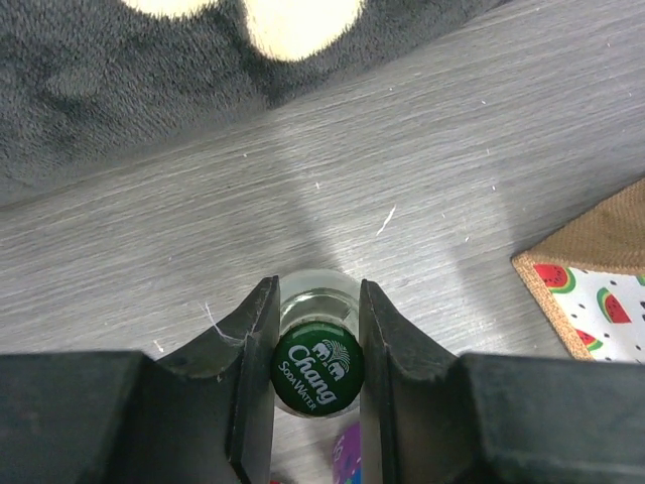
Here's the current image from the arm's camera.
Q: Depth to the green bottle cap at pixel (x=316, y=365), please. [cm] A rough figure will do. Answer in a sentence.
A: The green bottle cap at pixel (x=316, y=365) sits 11 centimetres from the camera.
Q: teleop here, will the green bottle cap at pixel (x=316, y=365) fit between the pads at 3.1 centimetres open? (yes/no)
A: Yes.
